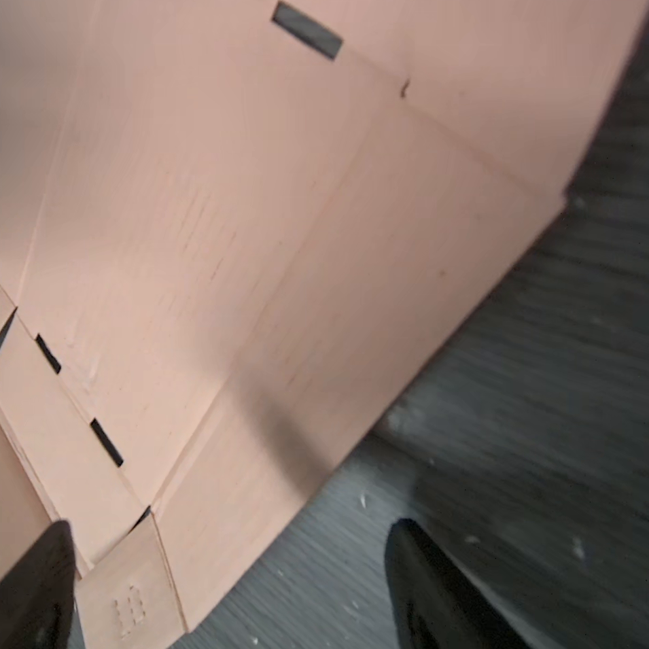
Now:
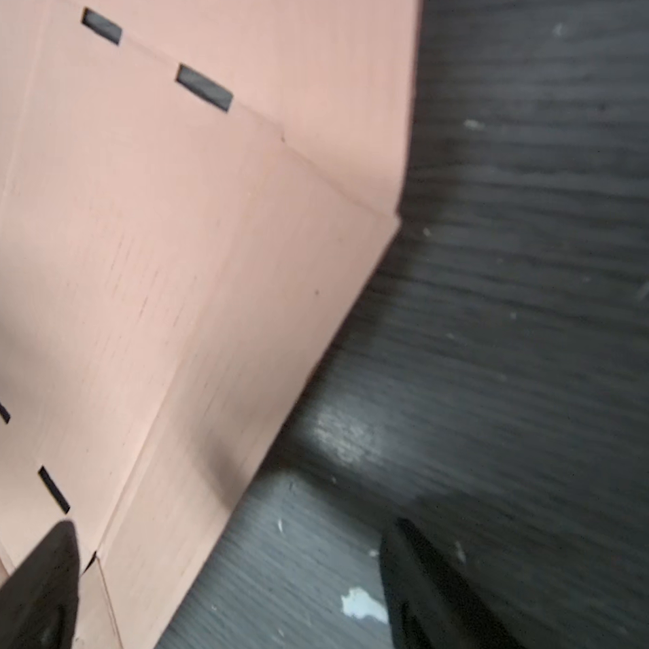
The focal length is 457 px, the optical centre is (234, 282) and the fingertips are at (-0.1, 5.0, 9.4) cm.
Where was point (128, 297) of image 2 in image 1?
[207, 256]
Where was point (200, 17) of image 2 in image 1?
out of view
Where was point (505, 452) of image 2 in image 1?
out of view
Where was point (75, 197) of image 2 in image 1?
[149, 144]
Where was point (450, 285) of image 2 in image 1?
[604, 264]
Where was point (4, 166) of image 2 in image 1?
[65, 107]
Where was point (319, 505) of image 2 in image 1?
[411, 485]
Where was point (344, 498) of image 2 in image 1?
[442, 481]
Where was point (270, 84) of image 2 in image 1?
[393, 31]
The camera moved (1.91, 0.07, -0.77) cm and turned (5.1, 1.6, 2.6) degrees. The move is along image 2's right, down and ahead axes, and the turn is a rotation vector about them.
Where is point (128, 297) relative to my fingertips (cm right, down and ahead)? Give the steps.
In image 1: (207, 256)
Lens distortion: small
With the camera's turn undone = (207, 256) rotated by (-5.1, -1.6, -2.6) degrees = (194, 298)
Parallax in x = 194 - 128 = 66 px
Pixels from centre = 194 - 234 = -40 px
Depth = (focal length · move right - pixels from centre · move ahead) / parallax = (457 · 1.91 - (-40) · (-0.77)) / 66 = (872.87 - 30.8) / 66 = 842.07 / 66 = 12.8 cm
Right of the camera = (x - centre x) · depth / focal length = (128 - 234) · 12.8 / 457 = -3.0 cm
Down from the camera = (y - centre y) · depth / focal length = (297 - 282) · 12.8 / 457 = 0.4 cm
Offset = (right, down, depth) - fingertips = (-3.0, 0.4, 12.8) - (-0.1, 5.0, 9.4) = (-2.9, -4.6, 3.4) cm
Would the fingertips close on that exact spot? no
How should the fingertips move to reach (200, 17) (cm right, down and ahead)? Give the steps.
In image 1: out of view, so can't triangulate
Depth by eye ≈ 10.2 cm
Right of the camera ≈ -0.8 cm
Down from the camera ≈ -5.6 cm
Offset = (right, down, depth) - fingertips = (-0.8, -5.6, 10.2) - (-0.1, 5.0, 9.4) = (-0.7, -10.6, 0.8) cm
Would the fingertips close on that exact spot? no
